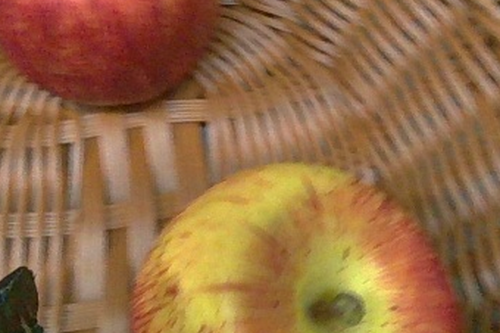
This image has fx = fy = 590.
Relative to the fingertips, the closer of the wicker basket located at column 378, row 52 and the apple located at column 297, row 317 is the apple.
